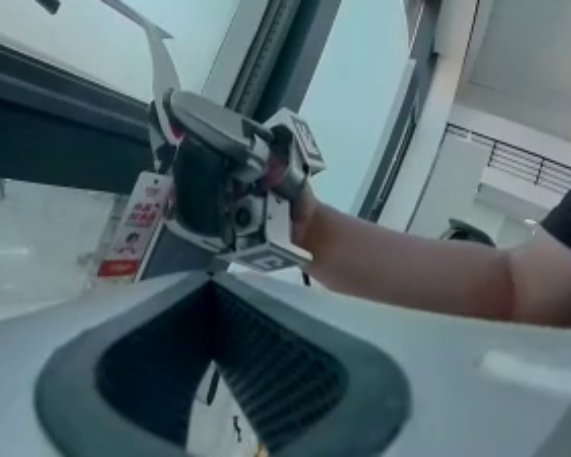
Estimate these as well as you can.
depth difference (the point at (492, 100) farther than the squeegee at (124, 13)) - 335.2cm
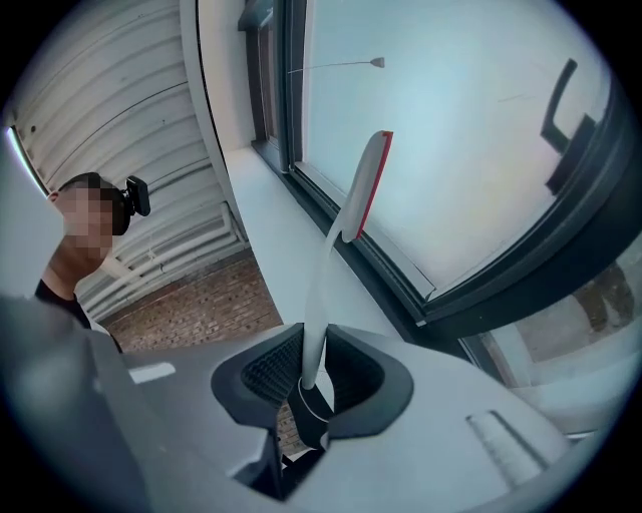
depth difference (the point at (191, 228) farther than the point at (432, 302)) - 113.2cm
